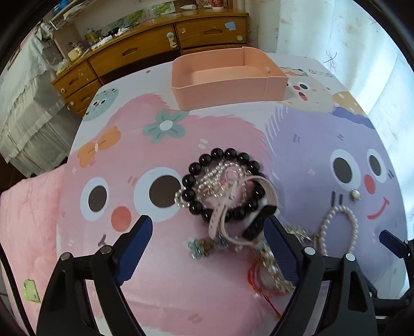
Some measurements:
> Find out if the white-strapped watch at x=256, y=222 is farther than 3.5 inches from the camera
yes
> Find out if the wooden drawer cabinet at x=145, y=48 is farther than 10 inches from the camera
yes
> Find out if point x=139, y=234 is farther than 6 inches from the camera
no
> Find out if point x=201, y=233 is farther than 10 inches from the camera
no
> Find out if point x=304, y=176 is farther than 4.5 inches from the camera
yes
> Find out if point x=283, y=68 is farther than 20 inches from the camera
no
